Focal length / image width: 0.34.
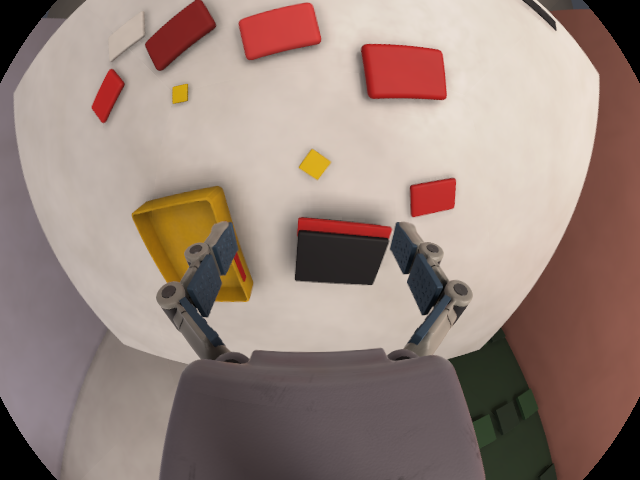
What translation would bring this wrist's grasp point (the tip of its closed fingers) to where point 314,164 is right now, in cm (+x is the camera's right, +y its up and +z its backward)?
(-0.4, 10.4, -15.1)

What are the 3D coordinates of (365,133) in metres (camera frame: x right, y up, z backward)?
(0.064, 0.149, -0.271)

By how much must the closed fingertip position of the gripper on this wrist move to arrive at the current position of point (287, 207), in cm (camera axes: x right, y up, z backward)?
(-4.8, 4.8, -19.4)

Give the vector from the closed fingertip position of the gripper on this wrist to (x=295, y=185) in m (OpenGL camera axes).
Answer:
(-0.033, 0.078, -0.174)

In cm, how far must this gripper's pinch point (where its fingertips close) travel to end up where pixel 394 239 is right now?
5.4

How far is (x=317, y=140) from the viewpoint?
0.28 m

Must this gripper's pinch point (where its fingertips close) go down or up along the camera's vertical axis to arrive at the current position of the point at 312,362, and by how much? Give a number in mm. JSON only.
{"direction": "down", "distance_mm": 36}

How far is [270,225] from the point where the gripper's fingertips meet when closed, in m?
0.23

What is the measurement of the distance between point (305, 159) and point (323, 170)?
0.03 m

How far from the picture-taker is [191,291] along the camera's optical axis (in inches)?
3.25

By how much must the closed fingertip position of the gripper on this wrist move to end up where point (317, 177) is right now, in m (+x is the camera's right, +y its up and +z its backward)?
(0.000, 0.087, -0.163)

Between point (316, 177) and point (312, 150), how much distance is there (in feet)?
0.13

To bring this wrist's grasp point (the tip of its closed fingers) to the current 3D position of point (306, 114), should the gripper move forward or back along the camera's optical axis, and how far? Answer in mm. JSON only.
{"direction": "forward", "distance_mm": 115}

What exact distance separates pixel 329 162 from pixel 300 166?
0.04 meters

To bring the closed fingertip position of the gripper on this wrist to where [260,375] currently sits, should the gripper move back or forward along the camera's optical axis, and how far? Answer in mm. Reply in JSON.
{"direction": "back", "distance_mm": 97}

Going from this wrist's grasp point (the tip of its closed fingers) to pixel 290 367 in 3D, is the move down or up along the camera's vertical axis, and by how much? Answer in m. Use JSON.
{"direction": "down", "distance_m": 0.036}

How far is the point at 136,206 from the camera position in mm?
312

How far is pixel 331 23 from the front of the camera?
0.18m

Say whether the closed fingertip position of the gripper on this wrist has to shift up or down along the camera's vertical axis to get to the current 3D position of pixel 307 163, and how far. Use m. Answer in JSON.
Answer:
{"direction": "up", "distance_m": 0.105}

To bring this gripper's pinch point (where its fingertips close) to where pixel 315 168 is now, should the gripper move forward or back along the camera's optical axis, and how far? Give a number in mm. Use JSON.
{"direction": "forward", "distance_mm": 155}
